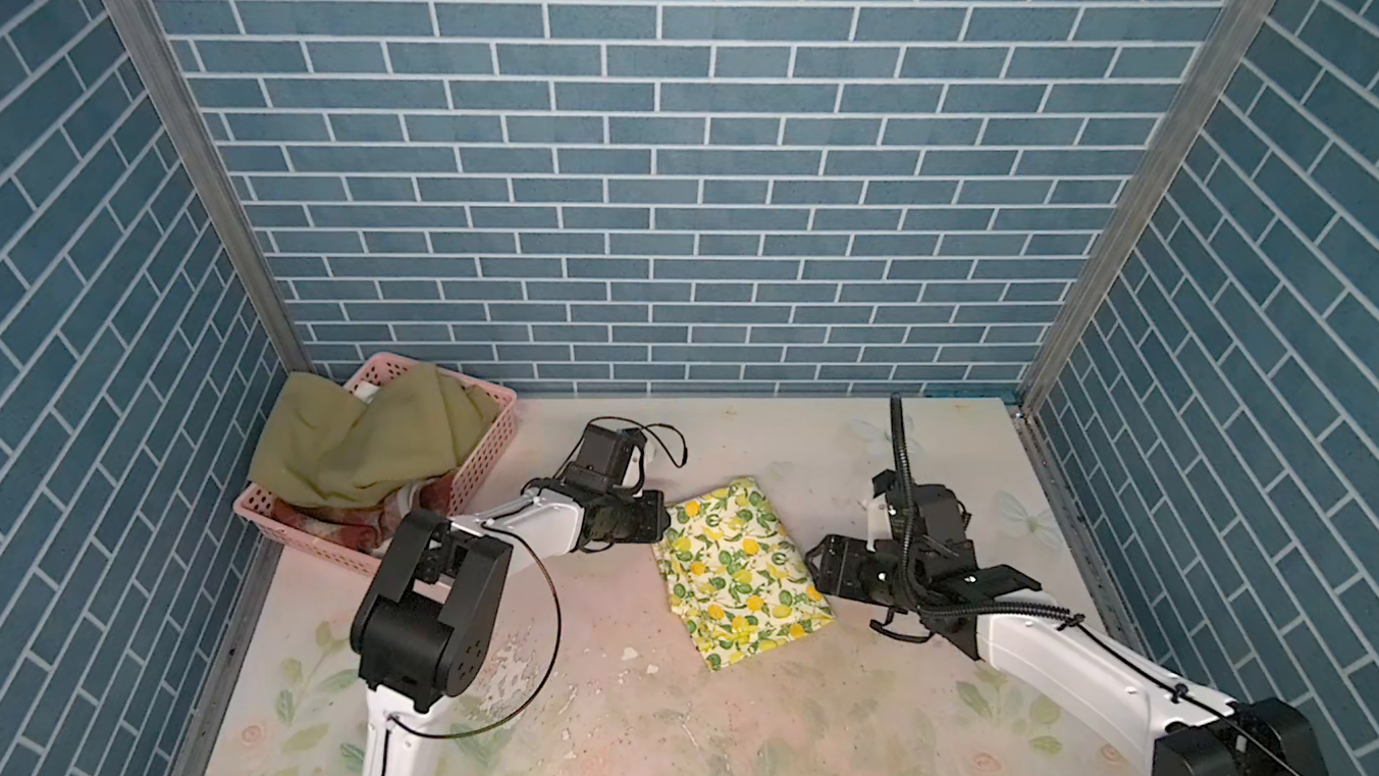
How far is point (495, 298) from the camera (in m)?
1.130
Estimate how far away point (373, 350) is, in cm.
119.1
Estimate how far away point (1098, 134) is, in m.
0.943
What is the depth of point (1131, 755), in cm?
49.4
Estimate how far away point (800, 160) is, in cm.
96.5
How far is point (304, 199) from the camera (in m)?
1.005
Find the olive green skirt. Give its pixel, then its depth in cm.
(317, 442), 108.8 cm
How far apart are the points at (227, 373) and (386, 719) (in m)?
0.662
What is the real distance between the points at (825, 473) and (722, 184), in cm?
44.7
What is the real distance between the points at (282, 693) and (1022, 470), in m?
1.096
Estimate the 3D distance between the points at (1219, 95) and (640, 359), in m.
0.808
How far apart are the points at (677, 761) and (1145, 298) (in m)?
0.864
